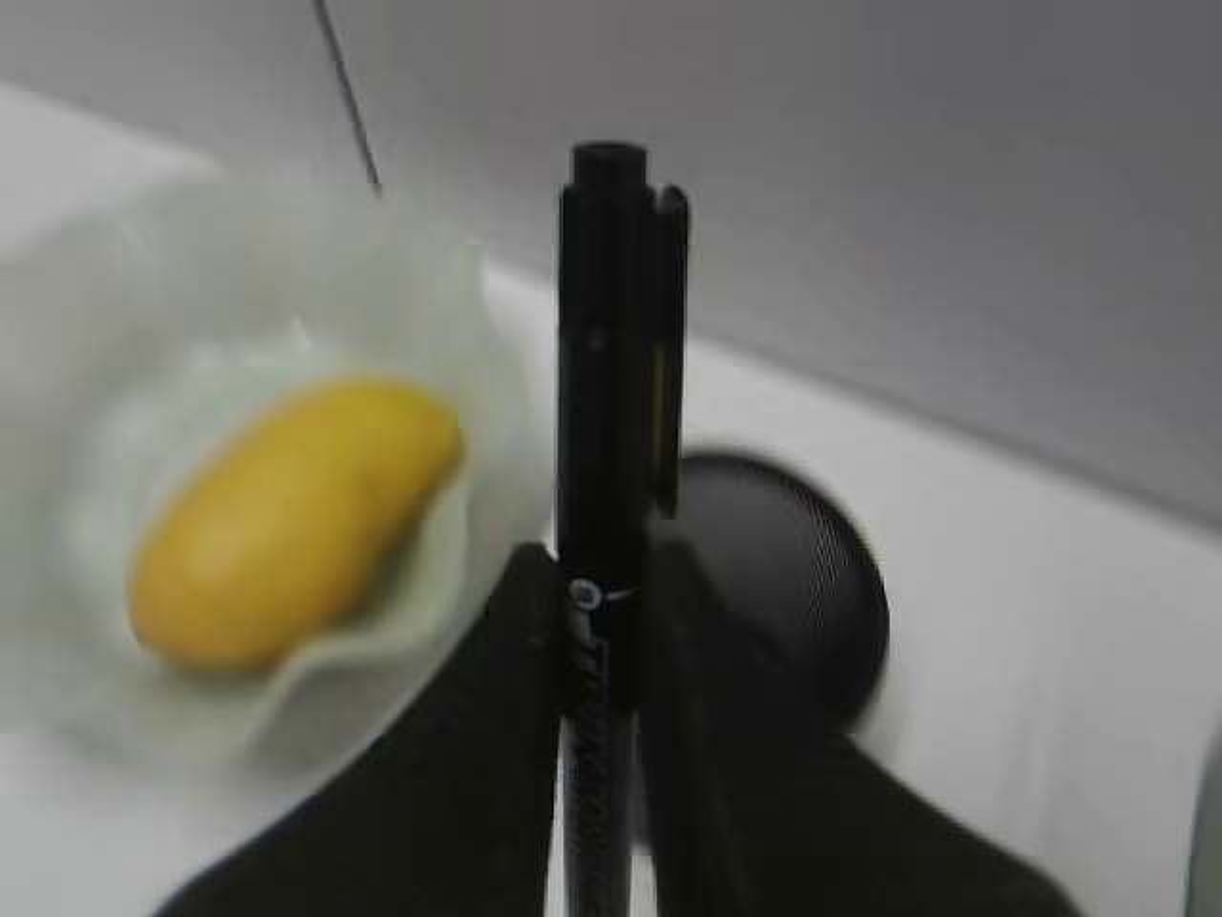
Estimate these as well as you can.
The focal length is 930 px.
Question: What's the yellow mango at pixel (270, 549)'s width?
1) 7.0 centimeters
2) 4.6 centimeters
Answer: 1

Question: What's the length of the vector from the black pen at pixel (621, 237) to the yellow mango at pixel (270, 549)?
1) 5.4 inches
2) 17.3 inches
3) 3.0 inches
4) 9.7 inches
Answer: 4

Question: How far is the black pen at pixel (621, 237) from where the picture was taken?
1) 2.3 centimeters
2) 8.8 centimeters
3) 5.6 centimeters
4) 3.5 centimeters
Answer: 2

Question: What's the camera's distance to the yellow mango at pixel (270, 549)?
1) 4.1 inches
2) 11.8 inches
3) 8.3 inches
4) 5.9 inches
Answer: 2

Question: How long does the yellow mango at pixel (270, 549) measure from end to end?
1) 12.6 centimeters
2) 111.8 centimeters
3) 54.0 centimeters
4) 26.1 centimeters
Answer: 1

